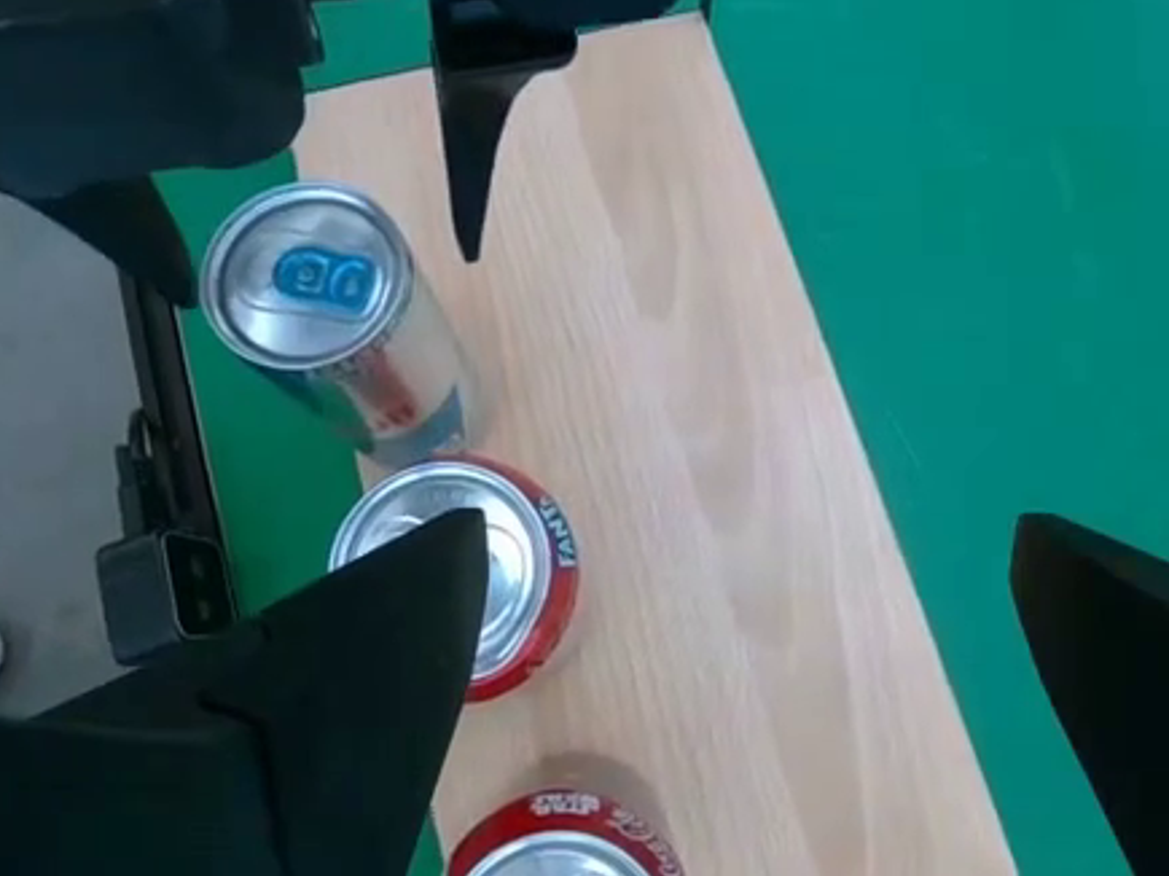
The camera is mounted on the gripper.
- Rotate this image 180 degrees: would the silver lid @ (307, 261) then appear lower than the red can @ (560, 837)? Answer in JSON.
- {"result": "yes"}
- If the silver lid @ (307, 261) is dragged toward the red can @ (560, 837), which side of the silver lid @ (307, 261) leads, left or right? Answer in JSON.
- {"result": "right"}
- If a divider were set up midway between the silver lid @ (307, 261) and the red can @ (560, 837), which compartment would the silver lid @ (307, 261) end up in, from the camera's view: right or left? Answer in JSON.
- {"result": "left"}
